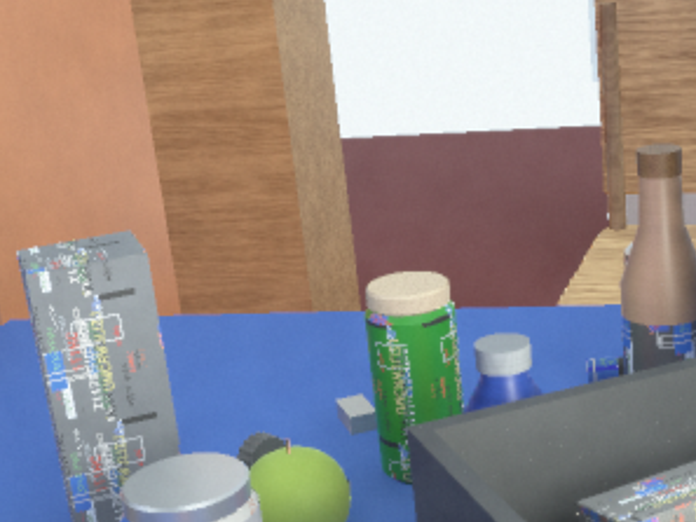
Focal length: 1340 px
Of the point at x=282, y=71 and the point at x=572, y=366, the one sitting further away is the point at x=282, y=71.
From the point at x=584, y=408 to the jar at x=411, y=359 it is twenty-seven centimetres.
Between the jar at x=411, y=359 and the point at x=584, y=408, the one that comes first in depth is the point at x=584, y=408.
The camera depth at the point at x=608, y=160 is two hundred ten centimetres.
